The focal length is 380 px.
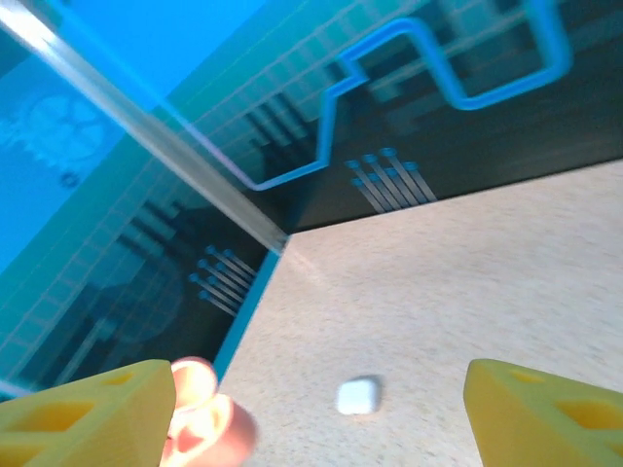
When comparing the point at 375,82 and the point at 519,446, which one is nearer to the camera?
the point at 519,446

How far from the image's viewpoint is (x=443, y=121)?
532 millimetres

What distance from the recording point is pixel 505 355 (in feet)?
1.384

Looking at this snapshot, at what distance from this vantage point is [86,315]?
26.33 inches

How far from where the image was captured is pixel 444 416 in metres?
0.424

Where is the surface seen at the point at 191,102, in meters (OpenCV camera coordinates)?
(-0.223, -0.248, 0.697)

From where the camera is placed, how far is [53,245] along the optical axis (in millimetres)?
650

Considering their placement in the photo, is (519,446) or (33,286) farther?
(33,286)

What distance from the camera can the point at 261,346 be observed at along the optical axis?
28.58 inches

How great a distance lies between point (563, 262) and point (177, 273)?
2.216 ft

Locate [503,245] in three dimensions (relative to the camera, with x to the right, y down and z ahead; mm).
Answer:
(257, 11, 511)

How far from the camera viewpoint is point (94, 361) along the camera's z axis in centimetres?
66.8

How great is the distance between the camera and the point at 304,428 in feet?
1.776

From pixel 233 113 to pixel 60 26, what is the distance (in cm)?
33.8

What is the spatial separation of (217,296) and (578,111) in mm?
721

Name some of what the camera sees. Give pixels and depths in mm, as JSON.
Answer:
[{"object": "small white case", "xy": [357, 395], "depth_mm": 495}, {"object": "pink case", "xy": [202, 419], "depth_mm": 162}, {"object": "metal post", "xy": [147, 146], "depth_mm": 780}]

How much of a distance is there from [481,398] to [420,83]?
491 millimetres

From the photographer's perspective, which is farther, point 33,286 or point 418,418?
point 33,286
